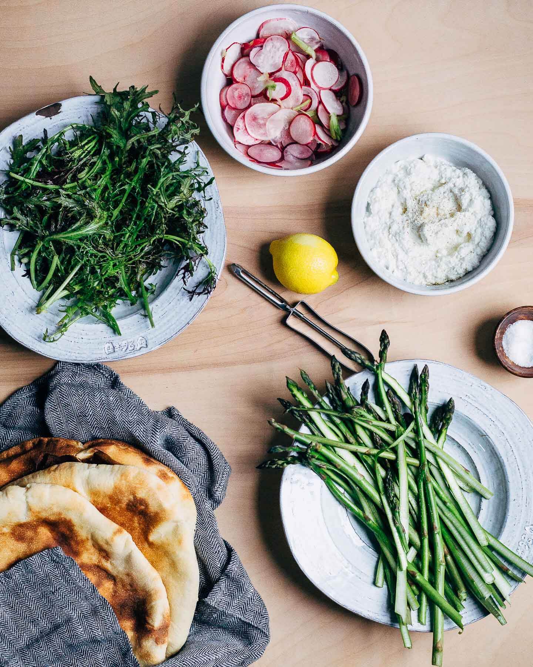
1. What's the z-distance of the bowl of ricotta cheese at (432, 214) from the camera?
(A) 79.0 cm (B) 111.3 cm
(A)
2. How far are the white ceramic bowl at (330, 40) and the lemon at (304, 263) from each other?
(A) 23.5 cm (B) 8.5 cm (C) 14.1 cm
(A)
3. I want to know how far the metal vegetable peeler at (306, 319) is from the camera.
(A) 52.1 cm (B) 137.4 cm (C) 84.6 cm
(C)
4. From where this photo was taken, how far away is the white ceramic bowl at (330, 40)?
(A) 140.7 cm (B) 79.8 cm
(B)
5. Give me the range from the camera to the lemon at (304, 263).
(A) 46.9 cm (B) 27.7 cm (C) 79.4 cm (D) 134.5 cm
(C)
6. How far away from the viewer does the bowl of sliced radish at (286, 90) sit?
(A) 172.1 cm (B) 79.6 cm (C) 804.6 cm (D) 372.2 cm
(B)
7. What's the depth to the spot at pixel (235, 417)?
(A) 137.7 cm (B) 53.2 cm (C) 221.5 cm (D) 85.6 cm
(D)
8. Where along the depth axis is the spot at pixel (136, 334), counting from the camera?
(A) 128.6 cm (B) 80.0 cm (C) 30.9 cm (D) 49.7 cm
(B)
